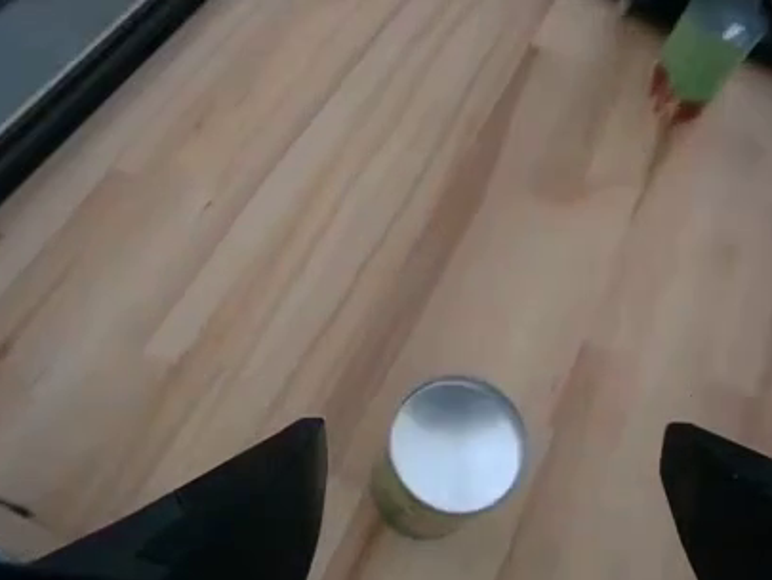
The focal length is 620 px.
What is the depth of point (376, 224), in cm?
44.5
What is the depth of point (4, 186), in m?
0.394
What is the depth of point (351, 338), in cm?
40.7
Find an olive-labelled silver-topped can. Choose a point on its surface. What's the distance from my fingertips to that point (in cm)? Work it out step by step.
Where the fingertips would meet: at (509, 457), depth ≈ 11.0 cm
Olive-labelled silver-topped can: at (445, 476), depth ≈ 28.5 cm
Forward = object depth − fingertip depth = 28.5 − 11.0 = 17.5 cm
Right of the fingertips ≈ -1.3 cm
Down from the fingertips ≈ 3.9 cm
Total distance = √(forward² + right² + down²) = √(17.5² + (-1.3)² + 3.9²) = 18.0 cm
